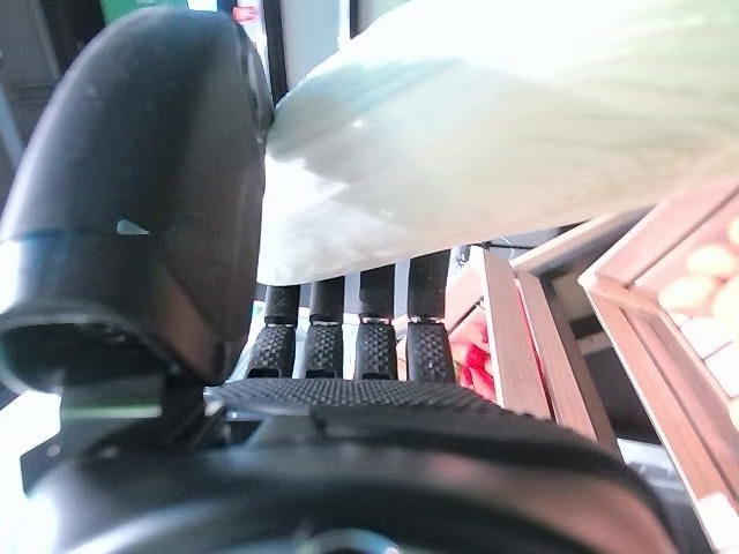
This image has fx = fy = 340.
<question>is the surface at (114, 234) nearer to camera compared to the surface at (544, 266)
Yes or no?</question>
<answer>yes</answer>
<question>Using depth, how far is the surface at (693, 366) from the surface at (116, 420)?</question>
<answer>about 23.2 inches</answer>
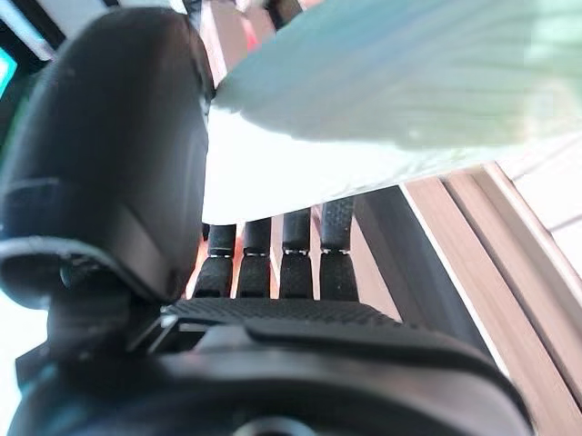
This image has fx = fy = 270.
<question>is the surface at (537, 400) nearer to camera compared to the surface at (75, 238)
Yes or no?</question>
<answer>no</answer>
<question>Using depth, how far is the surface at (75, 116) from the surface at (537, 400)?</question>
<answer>about 14.8 inches</answer>
